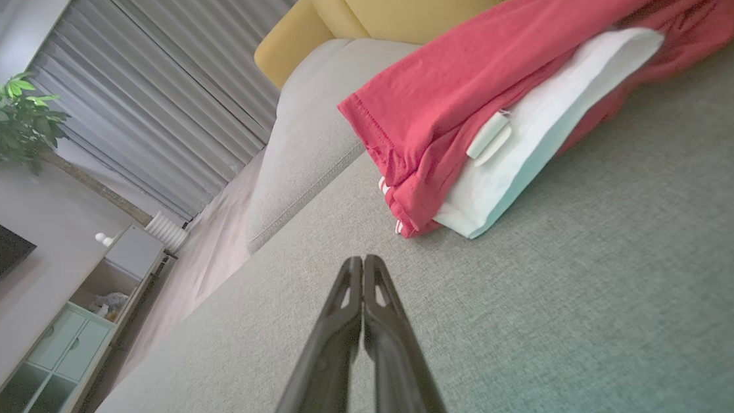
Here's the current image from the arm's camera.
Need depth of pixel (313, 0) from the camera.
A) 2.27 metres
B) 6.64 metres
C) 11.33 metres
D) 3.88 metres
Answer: A) 2.27 metres
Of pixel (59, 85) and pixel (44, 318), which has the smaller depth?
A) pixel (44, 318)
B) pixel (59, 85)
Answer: A) pixel (44, 318)
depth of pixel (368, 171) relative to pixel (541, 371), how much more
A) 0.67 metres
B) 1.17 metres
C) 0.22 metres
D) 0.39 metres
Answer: C) 0.22 metres
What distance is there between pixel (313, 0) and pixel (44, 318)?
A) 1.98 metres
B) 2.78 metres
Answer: B) 2.78 metres
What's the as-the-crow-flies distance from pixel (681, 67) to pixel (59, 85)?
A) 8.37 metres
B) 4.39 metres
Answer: B) 4.39 metres
